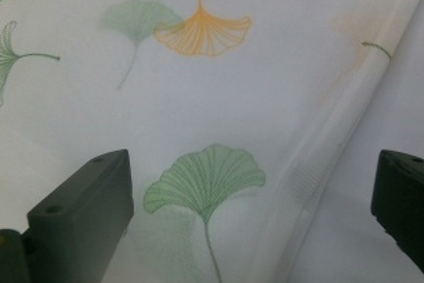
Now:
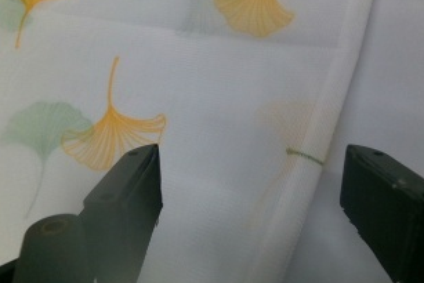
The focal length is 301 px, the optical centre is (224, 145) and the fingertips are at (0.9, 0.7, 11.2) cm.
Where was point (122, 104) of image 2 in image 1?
[211, 7]
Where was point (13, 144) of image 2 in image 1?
[109, 30]
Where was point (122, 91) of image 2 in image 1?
out of view
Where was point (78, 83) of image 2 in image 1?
out of view
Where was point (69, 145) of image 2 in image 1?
[161, 35]
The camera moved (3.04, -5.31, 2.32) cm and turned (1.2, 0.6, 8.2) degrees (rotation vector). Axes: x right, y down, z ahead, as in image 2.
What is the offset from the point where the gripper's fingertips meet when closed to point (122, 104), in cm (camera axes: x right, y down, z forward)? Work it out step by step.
In image 1: (211, 7)
Lens distortion: small
With the camera's turn undone = (211, 7) rotated by (-1.2, -0.6, -8.2) degrees = (189, 18)
Disparity in y = 18 - 104 = -86 px
Pixels from centre = 18 - 145 = -127 px
Depth = (focal length * move down - pixels from centre * move ahead) / disparity = (301 * (-5.31) - (-127) * 2.32) / (-86) = (-1598.31 - (-294.64)) / (-86) = -1303.67 / (-86) = 15.2 cm
Right of the camera = (x - centre x) * depth / focal length = (122 - 224) * 15.2 / 301 = -5.2 cm
Down from the camera = (y - centre y) * depth / focal length = (104 - 145) * 15.2 / 301 = -2.1 cm
From the fingertips = (right, down, depth) - fingertips = (-5.2, -2.1, 15.2) - (0.9, 0.7, 11.2) = (-6.1, -2.8, 4.0) cm
Between the fingers? no
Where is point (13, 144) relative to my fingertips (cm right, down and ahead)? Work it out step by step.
In image 1: (109, 30)
Lens distortion: small
With the camera's turn undone = (109, 30) rotated by (-1.2, -0.6, -8.2) degrees = (91, 54)
Disparity in y = 54 - 144 = -90 px
Pixels from centre = 54 - 145 = -91 px
Depth = (focal length * move down - pixels from centre * move ahead) / disparity = (301 * (-5.31) - (-91) * 2.32) / (-90) = (-1598.31 - (-211.12)) / (-90) = -1387.19 / (-90) = 15.4 cm
Right of the camera = (x - centre x) * depth / focal length = (13 - 224) * 15.4 / 301 = -10.8 cm
Down from the camera = (y - centre y) * depth / focal length = (144 - 145) * 15.4 / 301 = -0.1 cm
From the fingertips = (right, down, depth) - fingertips = (-10.8, -0.1, 15.4) - (0.9, 0.7, 11.2) = (-11.7, -0.8, 4.2) cm
Between the fingers? no
